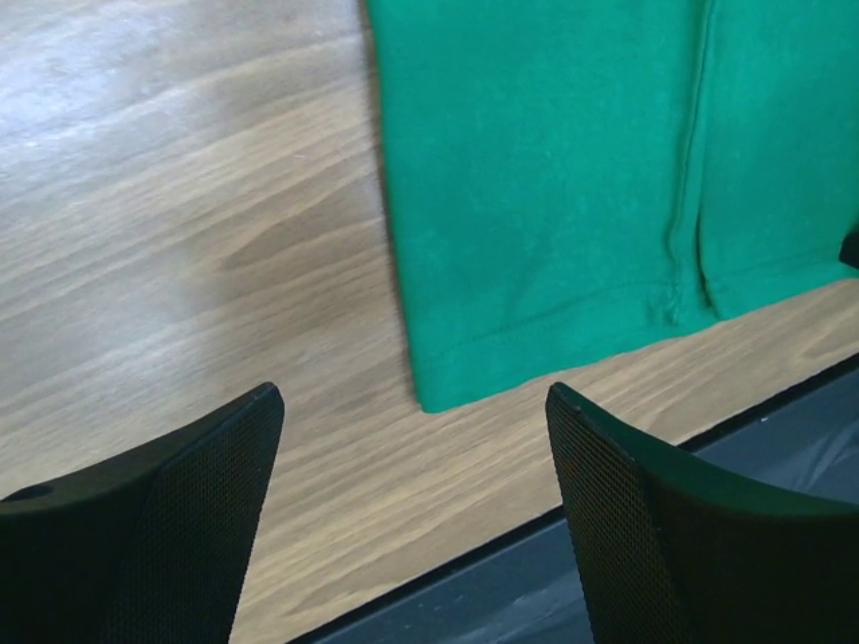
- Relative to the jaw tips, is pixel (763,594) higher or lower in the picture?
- lower
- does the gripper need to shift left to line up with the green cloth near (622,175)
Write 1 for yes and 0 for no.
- 0
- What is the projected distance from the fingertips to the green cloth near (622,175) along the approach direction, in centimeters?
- 9.8 centimeters
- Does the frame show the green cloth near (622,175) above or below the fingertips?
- above
